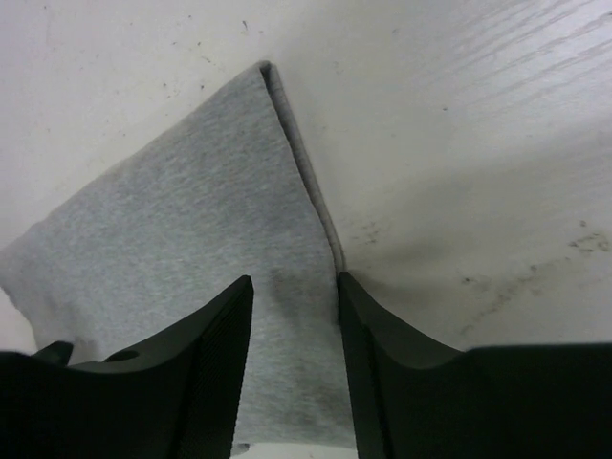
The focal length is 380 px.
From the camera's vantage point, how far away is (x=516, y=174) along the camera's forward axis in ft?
0.359

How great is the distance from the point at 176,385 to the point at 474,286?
99mm

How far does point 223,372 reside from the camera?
3.75 inches

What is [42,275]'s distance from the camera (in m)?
0.302

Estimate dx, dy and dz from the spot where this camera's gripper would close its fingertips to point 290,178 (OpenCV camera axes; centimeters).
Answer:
(-0.2, -4.2, 0.6)

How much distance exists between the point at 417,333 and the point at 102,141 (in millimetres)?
222

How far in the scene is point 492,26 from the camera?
0.103m

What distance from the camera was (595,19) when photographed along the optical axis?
0.092 metres

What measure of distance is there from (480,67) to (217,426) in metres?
0.120

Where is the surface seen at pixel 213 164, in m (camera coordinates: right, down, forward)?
(-0.044, -0.032, 0.176)

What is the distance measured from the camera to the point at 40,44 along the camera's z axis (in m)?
0.242

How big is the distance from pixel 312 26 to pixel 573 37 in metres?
0.080

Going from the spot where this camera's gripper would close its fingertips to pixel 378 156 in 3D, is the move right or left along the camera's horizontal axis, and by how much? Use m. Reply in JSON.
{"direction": "right", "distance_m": 0.030}

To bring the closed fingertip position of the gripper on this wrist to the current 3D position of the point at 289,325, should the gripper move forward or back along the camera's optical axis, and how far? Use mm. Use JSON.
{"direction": "forward", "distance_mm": 29}

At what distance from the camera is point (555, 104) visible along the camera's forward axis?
3.94 inches

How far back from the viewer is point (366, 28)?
0.123 m

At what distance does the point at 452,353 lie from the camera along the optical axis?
7.3cm

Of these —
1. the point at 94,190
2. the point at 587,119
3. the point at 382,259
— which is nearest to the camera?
the point at 587,119

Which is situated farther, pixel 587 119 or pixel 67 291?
pixel 67 291

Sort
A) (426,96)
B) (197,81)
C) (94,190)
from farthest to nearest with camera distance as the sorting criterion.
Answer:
(94,190) → (197,81) → (426,96)

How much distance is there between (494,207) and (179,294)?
17.4cm

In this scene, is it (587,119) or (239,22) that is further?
(239,22)

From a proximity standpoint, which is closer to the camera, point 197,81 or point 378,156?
point 378,156

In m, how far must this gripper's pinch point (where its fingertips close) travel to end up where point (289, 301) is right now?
0.028

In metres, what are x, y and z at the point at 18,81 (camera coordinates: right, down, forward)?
(-0.212, -0.111, 0.272)

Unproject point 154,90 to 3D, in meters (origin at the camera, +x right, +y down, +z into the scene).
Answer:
(-0.078, -0.072, 0.189)

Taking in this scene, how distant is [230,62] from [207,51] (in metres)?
0.016
